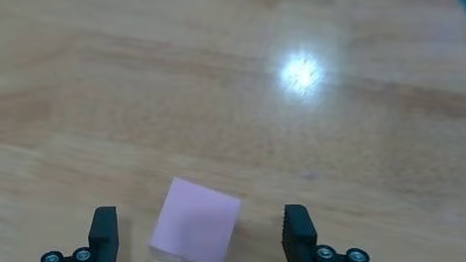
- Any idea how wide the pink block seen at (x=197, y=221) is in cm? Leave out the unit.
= 3
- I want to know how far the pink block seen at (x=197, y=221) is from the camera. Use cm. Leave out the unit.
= 18
